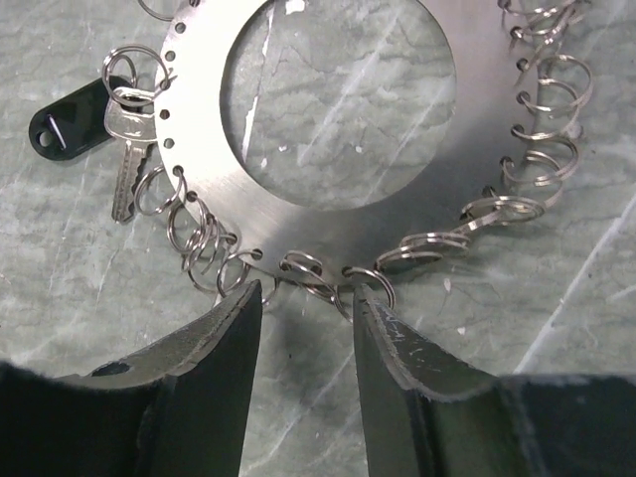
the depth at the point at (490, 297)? 15.1 centimeters
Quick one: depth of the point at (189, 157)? 16.7 centimeters
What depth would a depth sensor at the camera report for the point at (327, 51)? 16.0 centimeters
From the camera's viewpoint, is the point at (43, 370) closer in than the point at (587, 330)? no
